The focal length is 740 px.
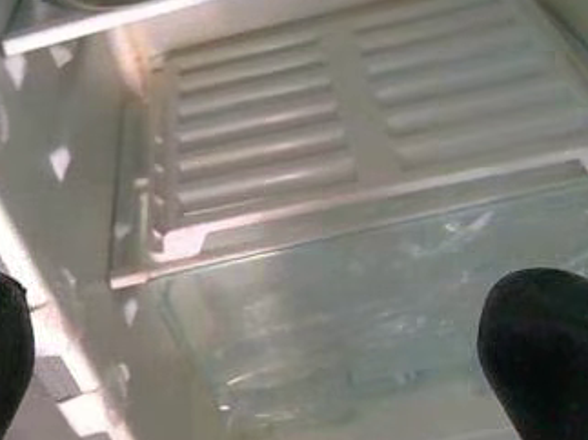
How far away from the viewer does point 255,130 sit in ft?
1.754

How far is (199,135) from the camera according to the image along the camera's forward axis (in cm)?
54.4

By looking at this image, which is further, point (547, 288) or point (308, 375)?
point (308, 375)

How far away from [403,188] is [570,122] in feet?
0.360

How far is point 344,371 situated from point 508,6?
1.016 ft

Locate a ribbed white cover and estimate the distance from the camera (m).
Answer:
[388, 91], 0.534 m

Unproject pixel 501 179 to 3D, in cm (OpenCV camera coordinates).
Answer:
(12.4, -2.4, 46.7)

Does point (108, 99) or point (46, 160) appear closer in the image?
point (46, 160)

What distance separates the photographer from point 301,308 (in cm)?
55.1

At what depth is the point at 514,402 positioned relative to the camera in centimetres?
9.7

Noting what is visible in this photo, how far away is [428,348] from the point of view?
1.944 ft

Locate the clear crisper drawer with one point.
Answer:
[406,310]

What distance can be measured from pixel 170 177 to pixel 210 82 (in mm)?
117

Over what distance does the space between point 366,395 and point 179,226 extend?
247mm

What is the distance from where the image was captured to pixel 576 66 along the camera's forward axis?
51.6cm

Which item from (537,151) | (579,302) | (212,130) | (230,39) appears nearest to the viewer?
(579,302)

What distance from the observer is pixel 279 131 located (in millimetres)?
526

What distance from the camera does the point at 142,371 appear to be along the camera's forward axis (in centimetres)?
50.4

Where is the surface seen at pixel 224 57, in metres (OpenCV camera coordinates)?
(-0.059, -0.135, 0.620)
